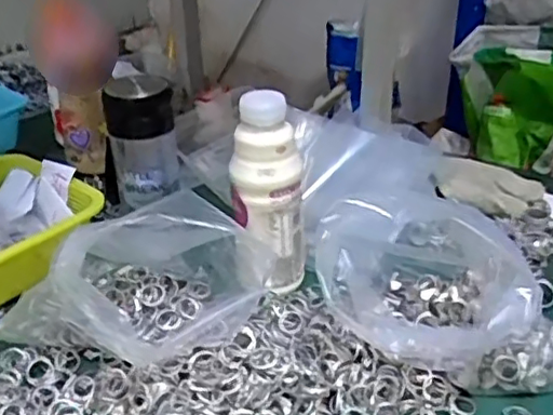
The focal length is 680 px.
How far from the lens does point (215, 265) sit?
0.64 m

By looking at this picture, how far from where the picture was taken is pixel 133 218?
21.61 inches

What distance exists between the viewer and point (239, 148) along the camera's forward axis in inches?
23.61

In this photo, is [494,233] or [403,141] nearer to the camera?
[494,233]

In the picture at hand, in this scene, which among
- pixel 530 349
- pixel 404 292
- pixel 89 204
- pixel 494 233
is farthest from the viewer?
pixel 89 204

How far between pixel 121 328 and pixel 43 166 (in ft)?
0.94

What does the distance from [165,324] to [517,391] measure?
29.0cm

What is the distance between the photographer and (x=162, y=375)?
0.53 metres

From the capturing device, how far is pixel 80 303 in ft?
1.66

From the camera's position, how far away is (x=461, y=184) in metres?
0.79

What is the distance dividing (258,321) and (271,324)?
21 mm

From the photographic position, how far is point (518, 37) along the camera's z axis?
1764 millimetres

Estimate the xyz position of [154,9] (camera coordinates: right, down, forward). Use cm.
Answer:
(-47.0, -76.7, 264.2)

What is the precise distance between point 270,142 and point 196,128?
0.39 metres

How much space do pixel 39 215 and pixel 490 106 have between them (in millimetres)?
1281

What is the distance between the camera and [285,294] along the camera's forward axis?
2.141 ft

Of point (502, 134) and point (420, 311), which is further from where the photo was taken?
point (502, 134)

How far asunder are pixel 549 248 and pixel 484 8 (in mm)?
1248

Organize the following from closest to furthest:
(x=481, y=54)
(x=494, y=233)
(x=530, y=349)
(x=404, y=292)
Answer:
(x=494, y=233), (x=530, y=349), (x=404, y=292), (x=481, y=54)

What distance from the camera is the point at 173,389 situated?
20.60 inches

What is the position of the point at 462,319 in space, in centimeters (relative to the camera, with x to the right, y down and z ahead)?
(15.4, 9.2, 56.2)

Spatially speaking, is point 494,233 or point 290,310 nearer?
point 494,233

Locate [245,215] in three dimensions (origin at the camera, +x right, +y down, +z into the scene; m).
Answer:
(-0.028, 0.007, 0.620)
